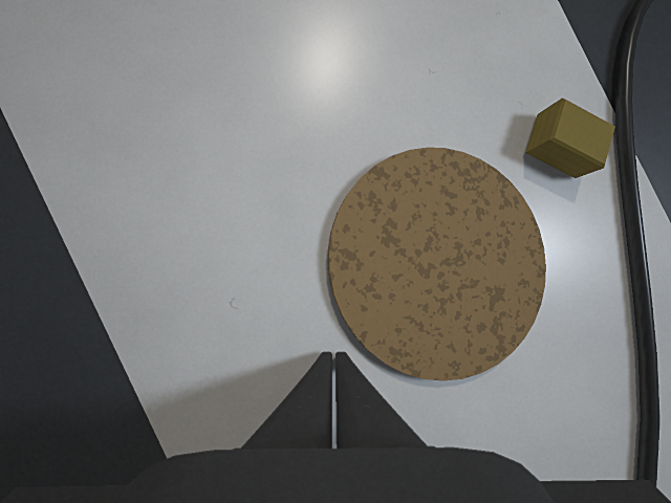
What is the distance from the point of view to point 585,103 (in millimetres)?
149

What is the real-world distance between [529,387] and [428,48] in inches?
5.83

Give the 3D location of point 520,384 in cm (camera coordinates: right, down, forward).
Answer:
(7.5, 5.4, 12.9)

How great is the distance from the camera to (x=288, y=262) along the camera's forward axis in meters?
0.117

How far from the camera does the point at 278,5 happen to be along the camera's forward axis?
127 millimetres

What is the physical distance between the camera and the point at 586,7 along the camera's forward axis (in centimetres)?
15.6

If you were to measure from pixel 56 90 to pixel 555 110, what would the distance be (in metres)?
0.188

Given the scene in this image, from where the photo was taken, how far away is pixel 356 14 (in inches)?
5.23

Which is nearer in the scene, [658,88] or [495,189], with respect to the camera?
[495,189]

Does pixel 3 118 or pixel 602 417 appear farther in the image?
pixel 602 417

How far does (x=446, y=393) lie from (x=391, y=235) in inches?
2.55

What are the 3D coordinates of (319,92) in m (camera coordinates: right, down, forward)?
(-0.006, -0.063, 0.126)

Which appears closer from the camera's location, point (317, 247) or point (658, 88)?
point (317, 247)

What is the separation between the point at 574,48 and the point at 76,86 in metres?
0.211

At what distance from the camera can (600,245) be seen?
0.468 feet

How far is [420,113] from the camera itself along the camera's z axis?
0.438 feet

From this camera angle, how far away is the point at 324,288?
11.9cm
